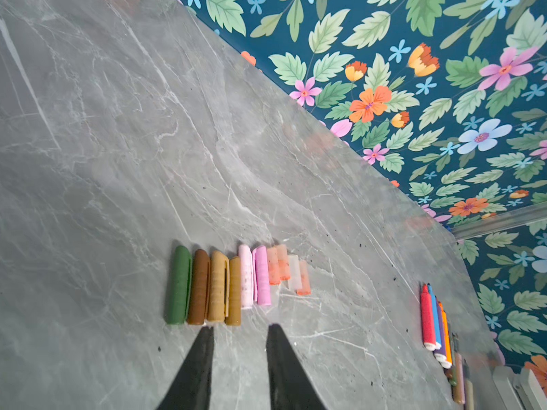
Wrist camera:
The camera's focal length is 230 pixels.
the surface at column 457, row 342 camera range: 0.495 metres
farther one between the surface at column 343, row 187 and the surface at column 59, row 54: the surface at column 343, row 187
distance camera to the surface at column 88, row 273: 0.147 metres
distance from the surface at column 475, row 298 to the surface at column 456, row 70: 0.576 metres
